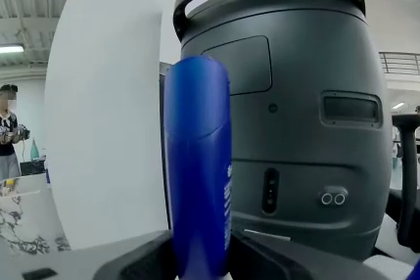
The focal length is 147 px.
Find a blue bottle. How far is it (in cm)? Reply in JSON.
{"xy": [198, 192], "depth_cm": 6.2}
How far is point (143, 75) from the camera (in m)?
0.301
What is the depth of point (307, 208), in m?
0.238
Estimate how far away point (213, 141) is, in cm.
6.0
